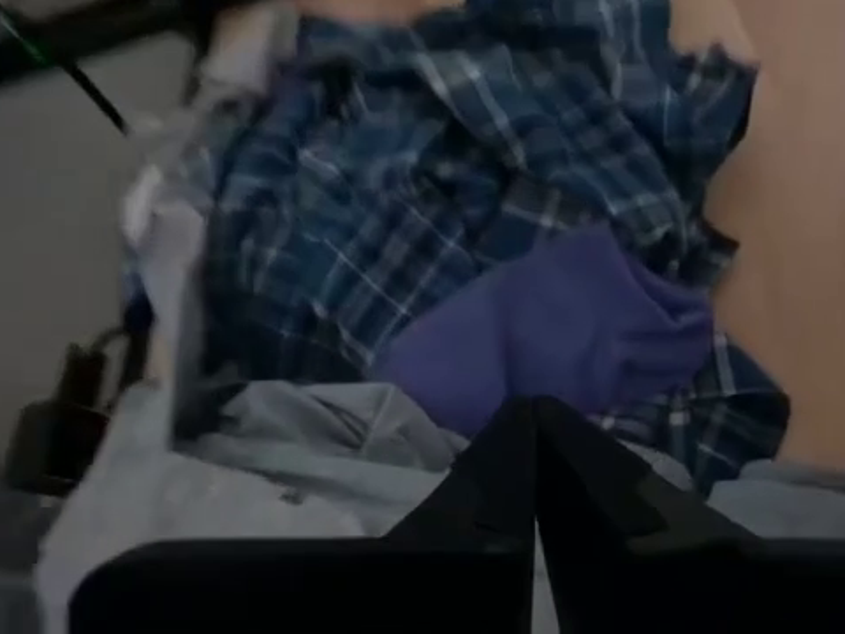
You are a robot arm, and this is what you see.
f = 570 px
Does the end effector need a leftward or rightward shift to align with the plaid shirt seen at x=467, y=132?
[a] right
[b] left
b
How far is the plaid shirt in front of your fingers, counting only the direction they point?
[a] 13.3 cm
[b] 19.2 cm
b
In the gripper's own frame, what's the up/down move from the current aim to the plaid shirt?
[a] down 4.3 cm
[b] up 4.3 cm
b
